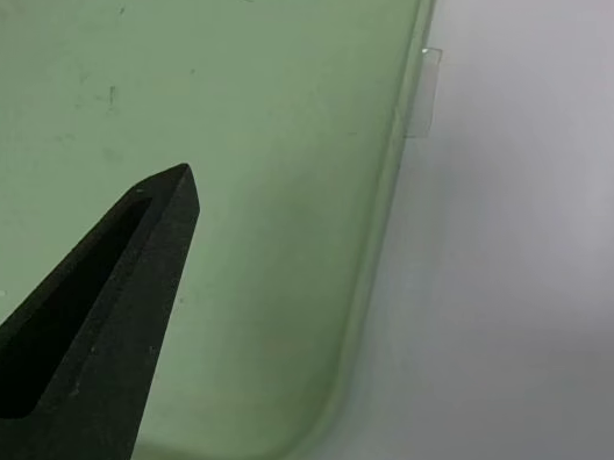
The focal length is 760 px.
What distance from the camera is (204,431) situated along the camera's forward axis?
22.3cm

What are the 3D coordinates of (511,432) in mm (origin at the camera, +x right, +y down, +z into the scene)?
(54, 54, 194)

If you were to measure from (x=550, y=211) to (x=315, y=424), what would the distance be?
8.8cm

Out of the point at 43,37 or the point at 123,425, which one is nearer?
the point at 123,425

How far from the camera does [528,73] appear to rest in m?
0.22

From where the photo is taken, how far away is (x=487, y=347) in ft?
0.66

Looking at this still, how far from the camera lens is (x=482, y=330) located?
0.20 m

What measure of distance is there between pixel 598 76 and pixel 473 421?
10.7 centimetres

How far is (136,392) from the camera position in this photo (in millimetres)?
100

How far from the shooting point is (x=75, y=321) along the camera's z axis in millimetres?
95

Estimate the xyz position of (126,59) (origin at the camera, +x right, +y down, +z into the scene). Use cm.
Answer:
(-6.1, -5.9, 27.3)

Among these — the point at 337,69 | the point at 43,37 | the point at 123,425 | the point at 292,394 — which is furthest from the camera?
the point at 43,37

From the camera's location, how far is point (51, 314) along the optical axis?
0.09 meters

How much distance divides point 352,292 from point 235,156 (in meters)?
0.06

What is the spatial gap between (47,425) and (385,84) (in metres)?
0.18

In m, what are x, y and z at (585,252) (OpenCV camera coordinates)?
(0.077, 0.006, 0.200)

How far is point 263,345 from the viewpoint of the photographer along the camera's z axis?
0.22m

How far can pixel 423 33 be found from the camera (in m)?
0.23

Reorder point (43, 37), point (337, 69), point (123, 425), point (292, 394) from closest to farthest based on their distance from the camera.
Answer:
point (123, 425), point (292, 394), point (337, 69), point (43, 37)

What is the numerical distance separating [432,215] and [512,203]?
0.02 m

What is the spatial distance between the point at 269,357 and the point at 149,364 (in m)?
0.12

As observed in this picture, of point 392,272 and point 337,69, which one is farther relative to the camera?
point 337,69

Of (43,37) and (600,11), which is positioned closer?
(600,11)
